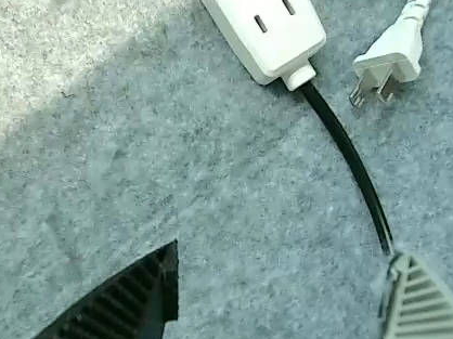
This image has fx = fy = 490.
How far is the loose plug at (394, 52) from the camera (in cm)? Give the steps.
True span ≈ 2.1 cm
Opposite edges: (378, 38), (418, 74)
Span in the image = sqrt((418 - 378)^2 + (74 - 38)^2) = 54 px
Depth = focal length * true span / span in the image = 490 * 2.1 / 54 = 19.1 cm
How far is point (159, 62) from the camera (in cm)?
19.0
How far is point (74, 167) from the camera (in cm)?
18.6
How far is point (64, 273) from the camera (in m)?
0.185
